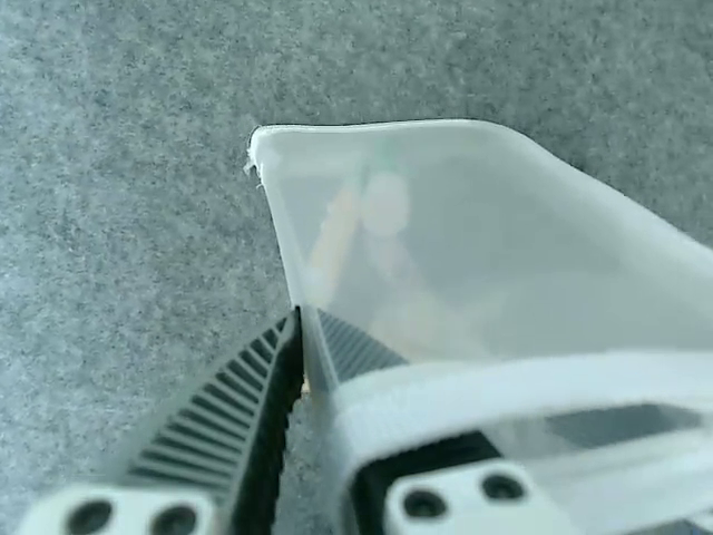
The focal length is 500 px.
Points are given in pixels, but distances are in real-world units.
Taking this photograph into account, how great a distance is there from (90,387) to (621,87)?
0.33 metres

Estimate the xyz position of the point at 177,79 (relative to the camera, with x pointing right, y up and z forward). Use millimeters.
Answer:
(-88, 95, 251)

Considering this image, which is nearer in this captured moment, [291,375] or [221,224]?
[291,375]

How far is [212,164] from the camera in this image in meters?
0.26

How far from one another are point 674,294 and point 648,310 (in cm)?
1.4

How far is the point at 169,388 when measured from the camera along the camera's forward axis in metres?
0.26

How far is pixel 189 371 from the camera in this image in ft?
0.87

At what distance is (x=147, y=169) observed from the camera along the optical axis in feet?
0.83

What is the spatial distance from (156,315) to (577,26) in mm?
276

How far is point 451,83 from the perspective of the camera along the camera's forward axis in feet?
0.89

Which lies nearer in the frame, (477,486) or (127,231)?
(477,486)

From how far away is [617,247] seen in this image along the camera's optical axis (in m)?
0.22

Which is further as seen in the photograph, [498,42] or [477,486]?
[498,42]

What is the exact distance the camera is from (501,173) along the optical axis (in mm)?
214

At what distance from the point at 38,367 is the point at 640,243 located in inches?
11.50

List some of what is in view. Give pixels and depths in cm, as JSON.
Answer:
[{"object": "translucent plastic pouch", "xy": [468, 244], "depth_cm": 21.0}]

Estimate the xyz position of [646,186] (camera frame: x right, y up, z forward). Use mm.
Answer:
(168, 49, 292)

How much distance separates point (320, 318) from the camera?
10.2cm
